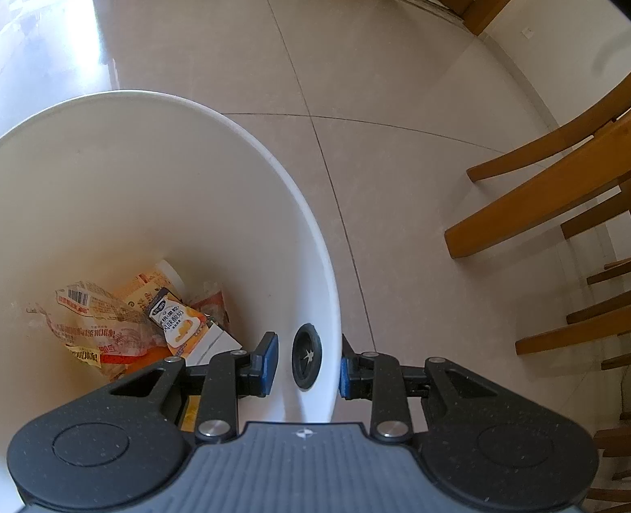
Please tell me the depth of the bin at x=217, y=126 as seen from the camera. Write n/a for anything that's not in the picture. 14.4 cm.
